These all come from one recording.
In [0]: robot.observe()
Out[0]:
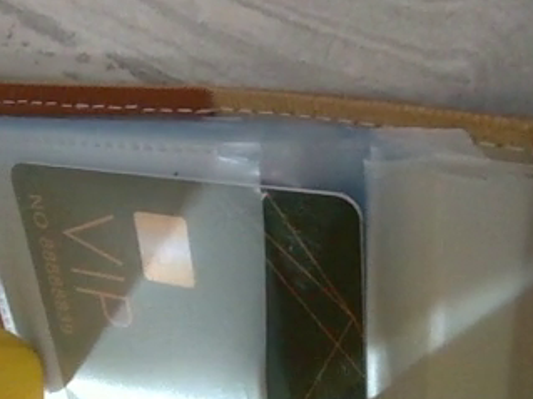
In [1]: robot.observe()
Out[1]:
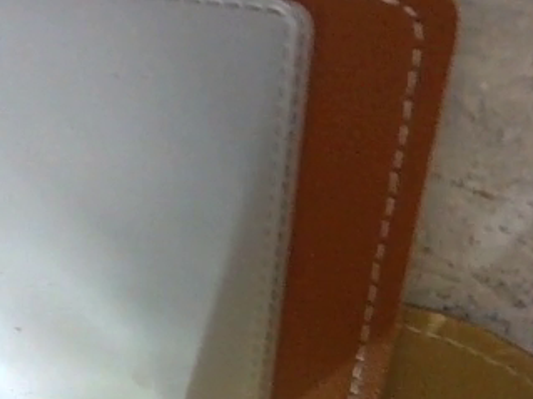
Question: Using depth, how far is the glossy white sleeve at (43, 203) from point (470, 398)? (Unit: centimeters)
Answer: 6.2

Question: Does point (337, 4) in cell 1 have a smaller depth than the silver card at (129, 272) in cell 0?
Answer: yes

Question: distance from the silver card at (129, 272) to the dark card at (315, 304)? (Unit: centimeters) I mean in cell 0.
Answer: 3.0

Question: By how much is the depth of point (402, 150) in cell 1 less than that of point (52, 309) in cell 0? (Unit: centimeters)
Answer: 3.2

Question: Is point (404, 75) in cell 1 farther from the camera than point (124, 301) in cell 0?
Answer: no

